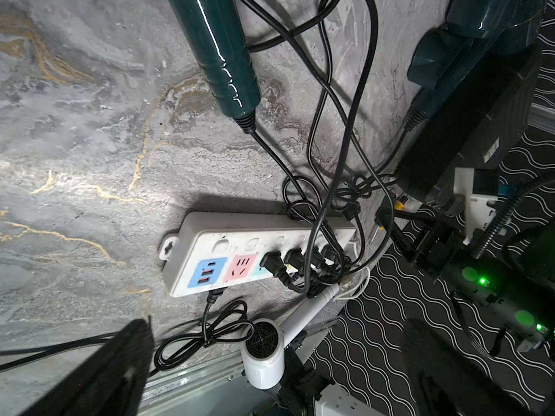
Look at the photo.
est. distance the surface at (5, 142) to the surface at (189, 124) - 10.3cm
sensor-to-surface at (538, 4) distance - 29.8cm
the surface at (277, 204) z distance from camera - 32.7cm
sensor-to-surface at (374, 317) distance - 82.7cm
the surface at (189, 124) distance to camera - 20.0cm
real distance the surface at (538, 4) to the surface at (277, 204) - 38.5cm
the surface at (528, 279) depth - 30.9cm
